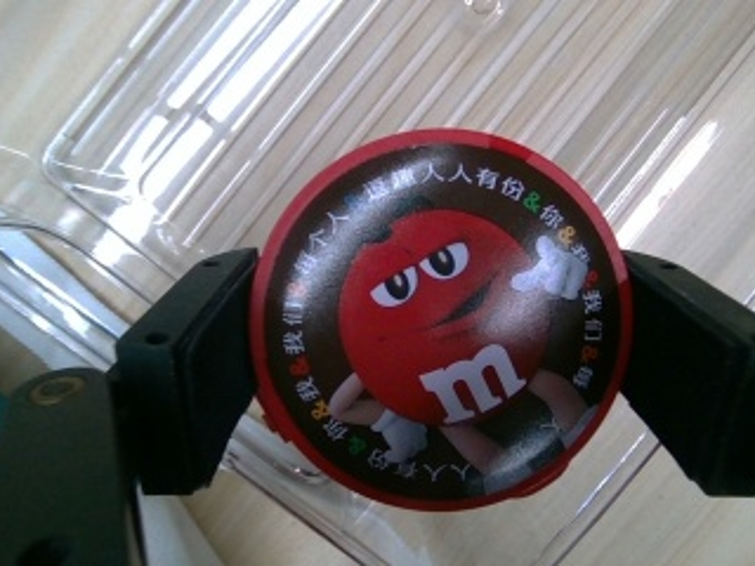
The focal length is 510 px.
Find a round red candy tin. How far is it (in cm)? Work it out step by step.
Location: (442, 300)
Edges: (251, 319), (631, 319)
Span in the image = 631 - 251 = 380 px
Real span ≈ 6.3 cm
Distance = focal length * real span / span in the image = 510 * 6.3 / 380 = 8.5 cm
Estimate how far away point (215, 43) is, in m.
0.16
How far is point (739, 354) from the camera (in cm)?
7.0
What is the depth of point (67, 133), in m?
0.16
